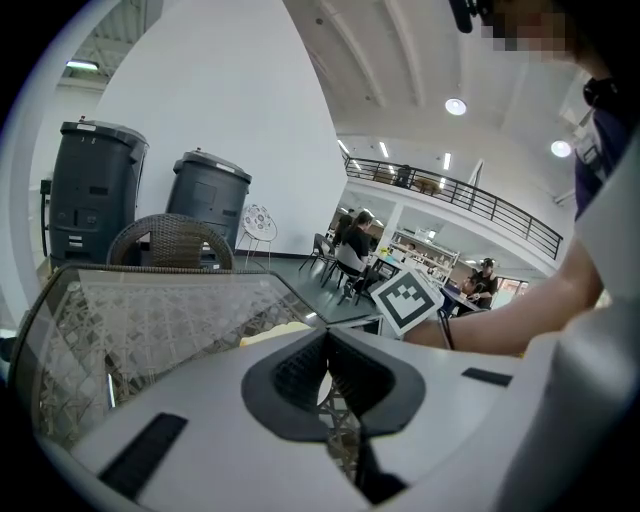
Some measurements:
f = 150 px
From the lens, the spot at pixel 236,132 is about 127 cm away.
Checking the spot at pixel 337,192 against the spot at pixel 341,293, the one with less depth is the spot at pixel 341,293.
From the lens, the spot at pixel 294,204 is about 239 cm away.
